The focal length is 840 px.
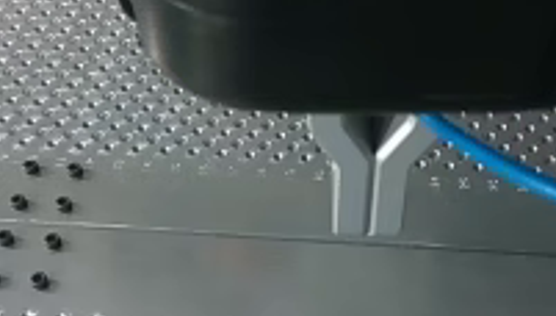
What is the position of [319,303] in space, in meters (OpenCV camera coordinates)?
(0.025, 0.089, 0.510)

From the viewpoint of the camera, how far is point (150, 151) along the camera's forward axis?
59.4cm

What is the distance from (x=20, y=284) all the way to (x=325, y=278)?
0.616 feet

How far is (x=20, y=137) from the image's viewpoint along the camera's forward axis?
1.980 feet

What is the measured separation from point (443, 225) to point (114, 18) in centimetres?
32.2

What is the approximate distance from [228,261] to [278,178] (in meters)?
0.075

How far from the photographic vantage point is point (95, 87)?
0.637m

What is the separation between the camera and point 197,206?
1.837 feet

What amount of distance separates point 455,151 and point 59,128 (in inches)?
11.14

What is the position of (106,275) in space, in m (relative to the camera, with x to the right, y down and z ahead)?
(-0.107, 0.073, 0.525)

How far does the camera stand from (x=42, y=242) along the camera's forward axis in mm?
541

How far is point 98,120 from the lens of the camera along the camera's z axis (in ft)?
2.015

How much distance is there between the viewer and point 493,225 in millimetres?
547

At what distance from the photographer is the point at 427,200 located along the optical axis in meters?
0.562

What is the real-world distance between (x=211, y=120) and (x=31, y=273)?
16.9cm

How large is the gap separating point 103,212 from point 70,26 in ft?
0.640

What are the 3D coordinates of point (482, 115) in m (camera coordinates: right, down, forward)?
(0.150, -0.031, 0.614)

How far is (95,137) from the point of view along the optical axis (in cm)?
60.4
